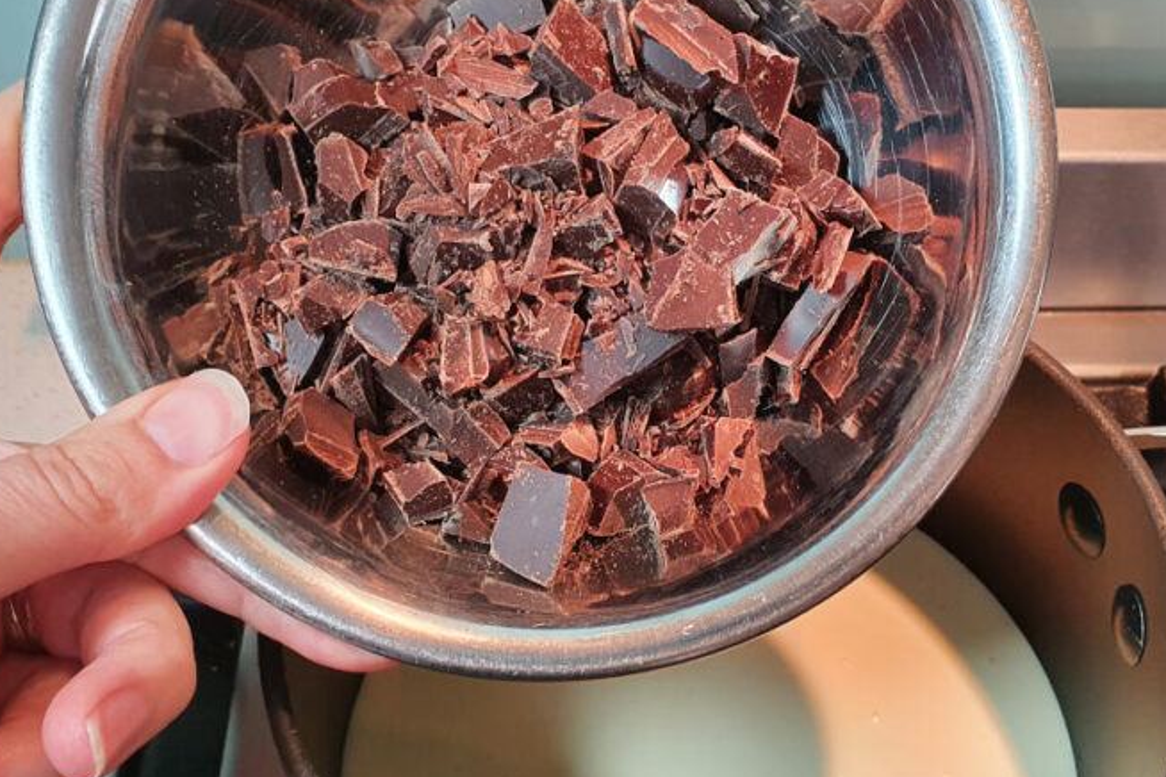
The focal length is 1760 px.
the chocolate chunk @ (615,362) distance from viewpoint: 266 millimetres.
point (781,259) distance from viewpoint: 266 millimetres.
point (812,373) distance from viewpoint: 269 millimetres.
point (193,268) distance from viewpoint: 264 millimetres.
point (139,116) distance from viewpoint: 252 millimetres.
3D distance between point (193,268) and the chocolate chunk @ (615,362): 65 millimetres.
